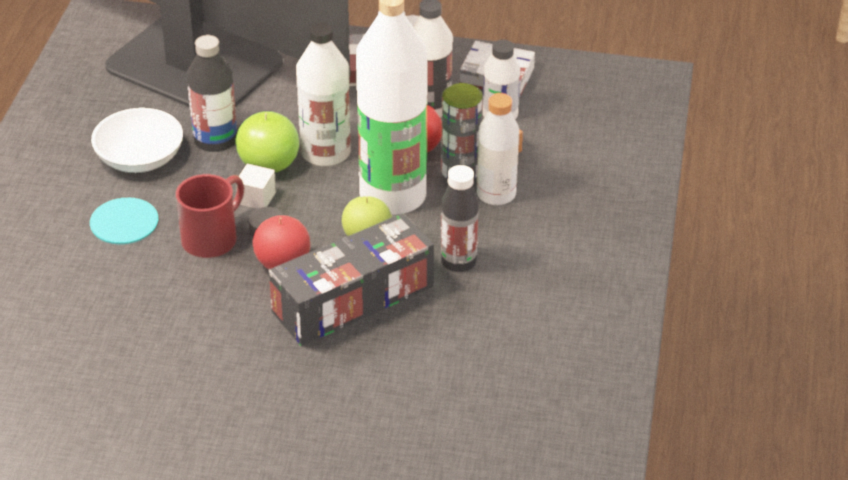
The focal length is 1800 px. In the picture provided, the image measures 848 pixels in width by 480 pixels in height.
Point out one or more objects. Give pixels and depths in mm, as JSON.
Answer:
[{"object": "box", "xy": [351, 278], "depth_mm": 2178}, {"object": "cube", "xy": [257, 186], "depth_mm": 2359}]

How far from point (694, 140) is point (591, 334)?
5.628ft

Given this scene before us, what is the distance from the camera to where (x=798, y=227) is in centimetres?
364.7

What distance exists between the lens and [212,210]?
2261mm

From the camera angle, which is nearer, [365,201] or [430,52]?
[365,201]

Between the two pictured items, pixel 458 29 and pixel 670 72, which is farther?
pixel 458 29

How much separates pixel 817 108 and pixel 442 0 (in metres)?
0.914

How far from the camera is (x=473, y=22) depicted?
417.5 centimetres

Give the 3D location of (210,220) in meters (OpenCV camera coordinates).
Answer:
(-0.269, -0.025, 2.271)

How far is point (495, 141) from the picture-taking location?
232.2 centimetres

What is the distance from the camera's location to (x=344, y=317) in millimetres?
2209

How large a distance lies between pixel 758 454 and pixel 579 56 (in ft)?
3.042

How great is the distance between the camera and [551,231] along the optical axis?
92.66 inches

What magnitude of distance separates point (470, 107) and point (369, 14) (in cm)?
190.1

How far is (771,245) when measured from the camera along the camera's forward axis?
360.6cm

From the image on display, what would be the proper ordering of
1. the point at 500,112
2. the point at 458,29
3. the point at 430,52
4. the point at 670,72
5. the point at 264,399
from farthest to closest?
the point at 458,29 → the point at 670,72 → the point at 430,52 → the point at 500,112 → the point at 264,399

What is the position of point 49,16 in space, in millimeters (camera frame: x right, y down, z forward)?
(-870, -519, 4183)

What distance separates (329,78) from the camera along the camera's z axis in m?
2.358
